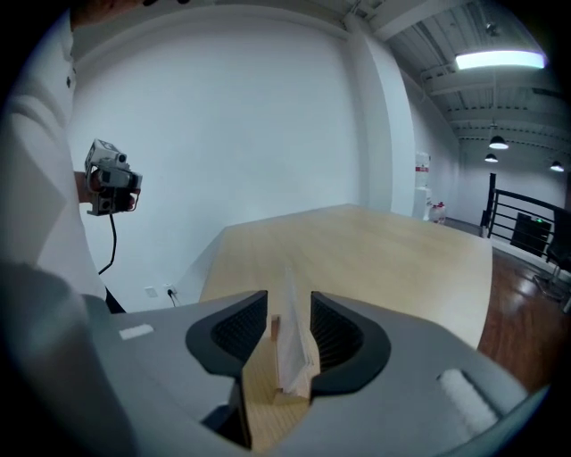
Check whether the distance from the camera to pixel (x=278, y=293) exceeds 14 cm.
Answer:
yes
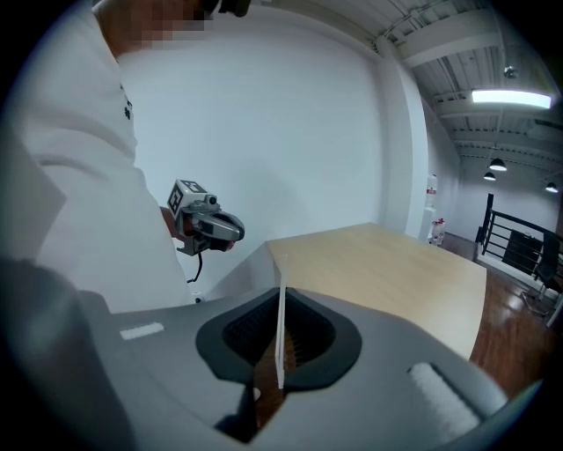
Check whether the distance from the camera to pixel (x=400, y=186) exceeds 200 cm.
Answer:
no
